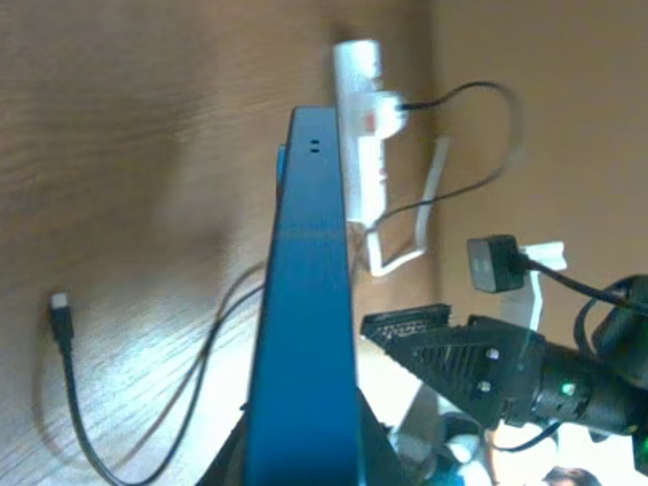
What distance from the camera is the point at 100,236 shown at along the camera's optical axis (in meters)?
0.307

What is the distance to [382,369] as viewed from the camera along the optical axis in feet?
2.526

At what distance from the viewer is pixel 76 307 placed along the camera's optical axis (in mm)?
297

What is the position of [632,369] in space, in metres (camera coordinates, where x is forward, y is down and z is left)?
(0.359, 0.087, -0.212)

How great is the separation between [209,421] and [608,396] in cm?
30.0

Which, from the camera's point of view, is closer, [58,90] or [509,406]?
[58,90]

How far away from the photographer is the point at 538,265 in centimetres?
37.3

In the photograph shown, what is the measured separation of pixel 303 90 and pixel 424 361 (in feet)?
0.962

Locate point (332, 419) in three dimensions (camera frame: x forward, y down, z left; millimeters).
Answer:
(72, 24, -1)

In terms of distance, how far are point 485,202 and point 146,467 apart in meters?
0.754

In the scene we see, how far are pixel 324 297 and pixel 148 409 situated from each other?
12.11 inches

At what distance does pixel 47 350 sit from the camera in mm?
283

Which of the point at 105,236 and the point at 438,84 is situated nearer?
the point at 105,236

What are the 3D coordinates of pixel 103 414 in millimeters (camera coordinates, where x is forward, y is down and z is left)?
(321, 105, 136)

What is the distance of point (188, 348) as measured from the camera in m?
0.386

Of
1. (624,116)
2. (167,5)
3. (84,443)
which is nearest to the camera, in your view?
(84,443)

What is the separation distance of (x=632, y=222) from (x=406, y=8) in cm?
49.7

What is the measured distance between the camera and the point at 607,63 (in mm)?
781

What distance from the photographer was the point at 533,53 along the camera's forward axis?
825 millimetres

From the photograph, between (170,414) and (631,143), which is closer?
(170,414)

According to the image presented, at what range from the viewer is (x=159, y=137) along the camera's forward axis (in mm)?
342

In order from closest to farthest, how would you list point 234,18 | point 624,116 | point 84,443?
point 84,443 → point 234,18 → point 624,116

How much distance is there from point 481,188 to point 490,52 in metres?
0.235
